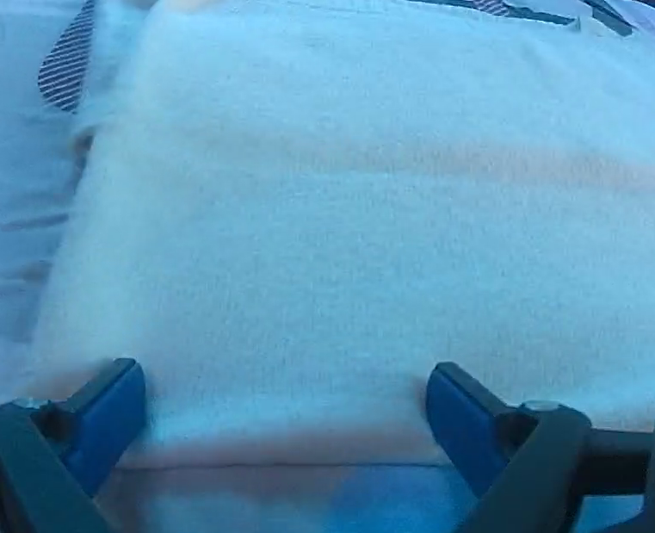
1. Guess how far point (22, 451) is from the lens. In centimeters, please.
I'd say 8.3 centimeters.
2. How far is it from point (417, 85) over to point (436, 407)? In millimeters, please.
It's about 178 millimeters.
